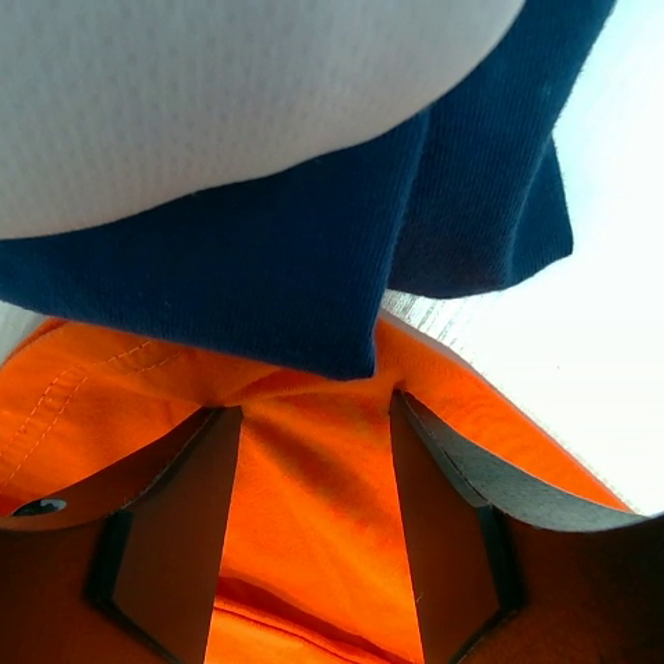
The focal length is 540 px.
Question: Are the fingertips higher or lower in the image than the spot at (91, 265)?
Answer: lower

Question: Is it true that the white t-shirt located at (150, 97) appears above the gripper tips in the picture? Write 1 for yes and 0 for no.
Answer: 1

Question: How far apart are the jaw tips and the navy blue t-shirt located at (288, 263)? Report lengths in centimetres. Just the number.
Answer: 8.2

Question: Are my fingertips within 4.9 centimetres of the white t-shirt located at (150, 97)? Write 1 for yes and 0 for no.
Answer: 0

